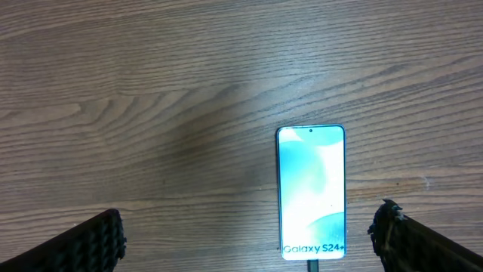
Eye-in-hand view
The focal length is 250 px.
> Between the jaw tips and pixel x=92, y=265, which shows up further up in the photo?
the jaw tips
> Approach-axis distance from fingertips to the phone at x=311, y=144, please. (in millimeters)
roughly 170 mm
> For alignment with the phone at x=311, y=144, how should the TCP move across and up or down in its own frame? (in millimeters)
right by 77 mm, then down by 56 mm
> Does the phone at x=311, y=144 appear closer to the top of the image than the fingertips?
yes
